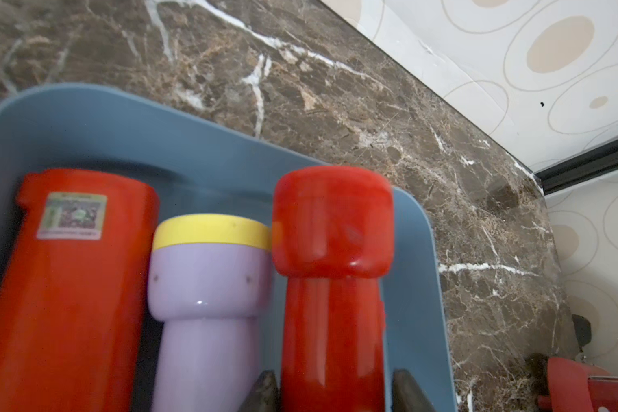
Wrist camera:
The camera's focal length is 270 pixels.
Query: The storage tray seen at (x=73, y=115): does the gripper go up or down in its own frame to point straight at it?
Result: Up.
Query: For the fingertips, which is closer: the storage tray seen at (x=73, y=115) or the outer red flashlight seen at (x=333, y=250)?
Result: The outer red flashlight.
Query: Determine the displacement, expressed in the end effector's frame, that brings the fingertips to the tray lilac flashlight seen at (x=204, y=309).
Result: Left 4.3cm, up 2.5cm, forward 0.8cm.
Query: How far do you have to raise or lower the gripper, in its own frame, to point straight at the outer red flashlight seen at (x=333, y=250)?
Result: Up 4.7cm.
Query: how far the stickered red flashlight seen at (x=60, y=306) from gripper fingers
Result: Approximately 8.5cm.
